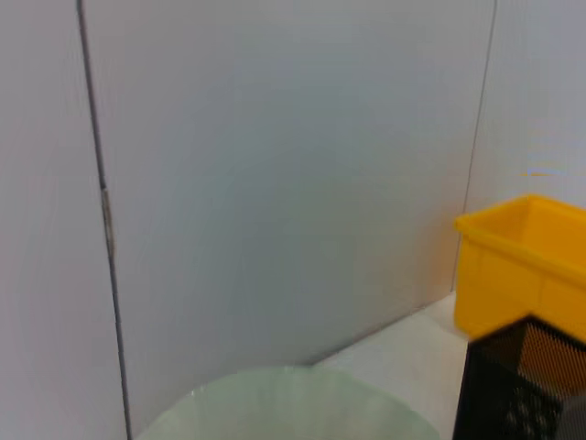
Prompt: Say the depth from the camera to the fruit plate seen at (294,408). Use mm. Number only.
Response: 433

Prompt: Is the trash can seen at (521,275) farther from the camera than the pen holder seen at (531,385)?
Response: yep

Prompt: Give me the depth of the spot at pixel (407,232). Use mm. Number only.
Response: 574

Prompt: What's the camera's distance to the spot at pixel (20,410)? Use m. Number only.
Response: 0.369

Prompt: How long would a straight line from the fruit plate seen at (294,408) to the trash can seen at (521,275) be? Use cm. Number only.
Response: 24.5

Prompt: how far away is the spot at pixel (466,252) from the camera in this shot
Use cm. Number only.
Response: 56.0

